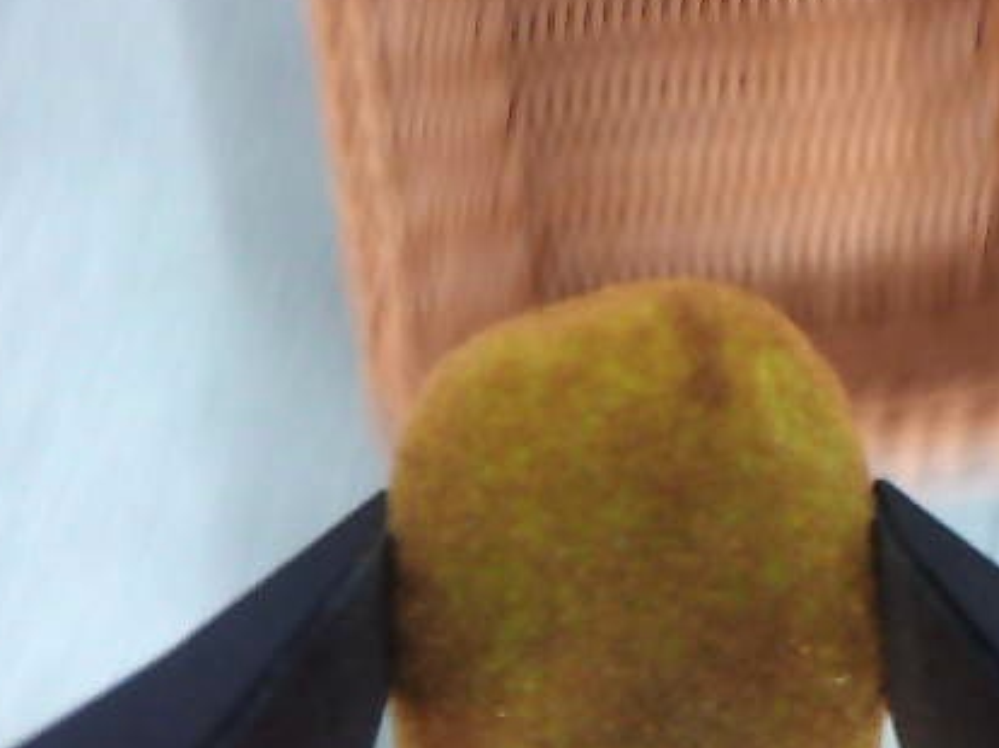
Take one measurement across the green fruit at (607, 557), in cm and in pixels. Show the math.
True span ≈ 4.7 cm
Opposite edges: (396, 557), (869, 557)
Apparent span = 869 - 396 = 473 px
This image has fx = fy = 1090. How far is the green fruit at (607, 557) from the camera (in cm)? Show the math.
Distance from the camera = focal length · true span / apparent span = 1090 · 4.7 / 473 = 10.8 cm
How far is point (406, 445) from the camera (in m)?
0.111
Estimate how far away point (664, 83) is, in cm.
29.9
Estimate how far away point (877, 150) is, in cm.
29.5
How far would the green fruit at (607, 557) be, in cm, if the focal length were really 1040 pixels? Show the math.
Distance from the camera = focal length · true span / apparent span = 1040 · 4.7 / 473 = 10.3 cm
